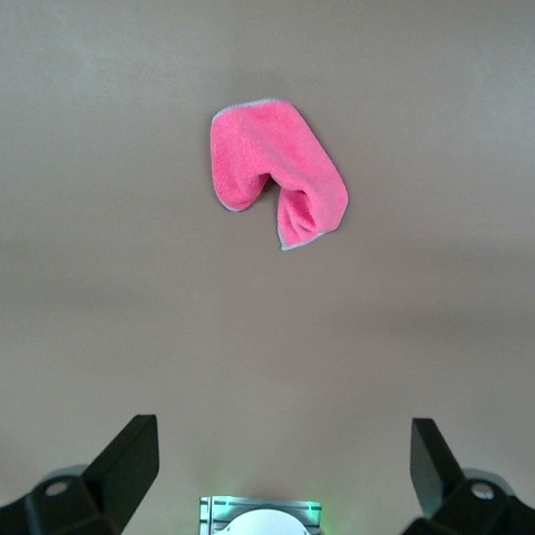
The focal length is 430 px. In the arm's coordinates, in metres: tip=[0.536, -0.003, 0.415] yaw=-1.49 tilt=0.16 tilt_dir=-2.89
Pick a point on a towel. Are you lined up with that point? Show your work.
Towel: pixel (263, 142)
Where the gripper would land: (296, 231)
Offset right in the image: about -0.035 m
Offset up in the image: about 0.110 m
Image right, in the arm's axes = (cos(yaw), sin(yaw)) = (cos(-1.49), sin(-1.49)) = (0.081, -0.997)
Image up, in the arm's axes = (-sin(yaw), cos(yaw)) = (0.997, 0.081)
Move = offset right * image right + offset up * image up = -0.035 * (0.081, -0.997) + 0.110 * (0.997, 0.081) = (0.107, 0.044) m
Goal = tip + move = (0.536, -0.003) + (0.107, 0.044) = (0.643, 0.041) m
Length of the move = sqrt(0.107^2 + 0.044^2) = 0.116 m
Lined up (within 0.02 m)? 0.116 >= 0.02, so no
